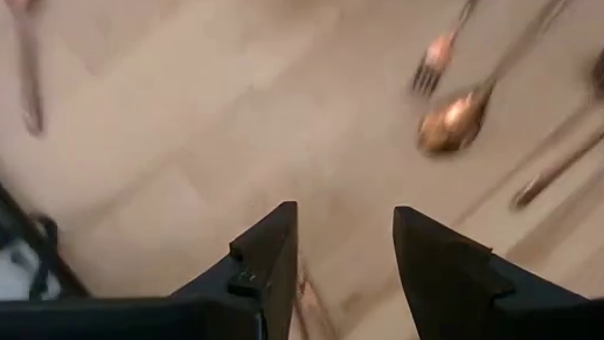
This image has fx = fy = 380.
Of the two, the point at (x=497, y=159) and the point at (x=414, y=226), which is closest to the camera?
A: the point at (x=414, y=226)
B: the point at (x=497, y=159)
A
What's the spatial distance between the point at (x=184, y=199) and the point at (x=511, y=238)?
A: 453 millimeters
B: 259 millimeters
C: 149 millimeters
B
How far into the scene is the point at (x=296, y=36), counting from the camera?
A: 299 millimeters
B: 201 millimeters
A
Has the point at (x=48, y=133) got more than 200 millimeters of space between it and the camera?
A: Yes
B: No
A
The point at (x=414, y=226) from the point at (x=497, y=159), distance?
A: 651 millimeters
B: 402 millimeters
C: 248 millimeters
D: 1054 millimeters
C
Give the depth of the point at (x=184, y=199) relative to the camera.
A: 294 millimeters
B: 173 millimeters
A
